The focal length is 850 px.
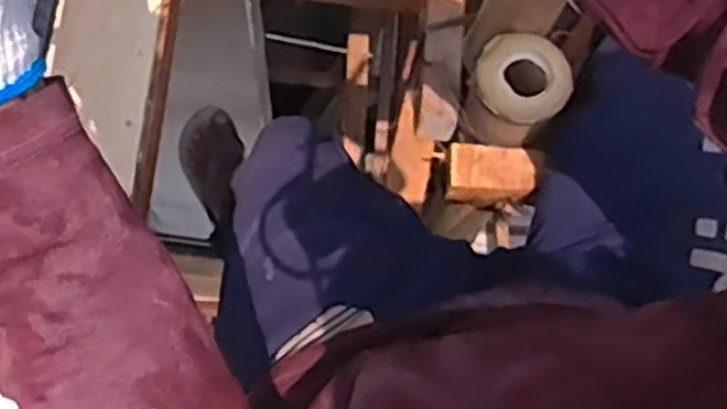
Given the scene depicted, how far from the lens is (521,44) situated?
606mm

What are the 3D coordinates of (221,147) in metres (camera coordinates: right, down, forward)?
(-0.212, -0.088, 1.253)

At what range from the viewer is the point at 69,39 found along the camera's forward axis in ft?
2.024

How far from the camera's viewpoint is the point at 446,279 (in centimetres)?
55.6

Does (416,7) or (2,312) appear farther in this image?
(416,7)

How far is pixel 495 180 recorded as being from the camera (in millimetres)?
640

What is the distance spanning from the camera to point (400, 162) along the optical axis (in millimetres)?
743

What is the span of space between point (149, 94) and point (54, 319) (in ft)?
1.051

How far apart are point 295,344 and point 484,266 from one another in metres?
0.133

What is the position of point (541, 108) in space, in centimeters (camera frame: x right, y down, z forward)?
(12.3, -6.8, 59.4)

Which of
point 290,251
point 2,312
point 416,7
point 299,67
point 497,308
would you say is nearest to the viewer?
point 2,312

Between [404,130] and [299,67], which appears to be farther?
[299,67]

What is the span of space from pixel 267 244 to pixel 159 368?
284 millimetres

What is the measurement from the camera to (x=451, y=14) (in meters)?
0.706

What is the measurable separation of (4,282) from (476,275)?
32.0 cm

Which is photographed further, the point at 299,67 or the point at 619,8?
the point at 299,67

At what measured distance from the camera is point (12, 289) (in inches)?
12.43

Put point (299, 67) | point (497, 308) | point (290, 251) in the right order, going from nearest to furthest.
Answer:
point (497, 308)
point (290, 251)
point (299, 67)

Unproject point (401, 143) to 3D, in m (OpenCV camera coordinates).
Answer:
(0.033, -0.055, 0.749)

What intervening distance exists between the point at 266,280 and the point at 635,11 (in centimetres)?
34.8

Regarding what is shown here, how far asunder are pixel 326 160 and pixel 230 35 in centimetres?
79.1

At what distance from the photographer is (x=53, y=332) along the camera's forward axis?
32.1cm

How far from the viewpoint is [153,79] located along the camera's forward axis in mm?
615
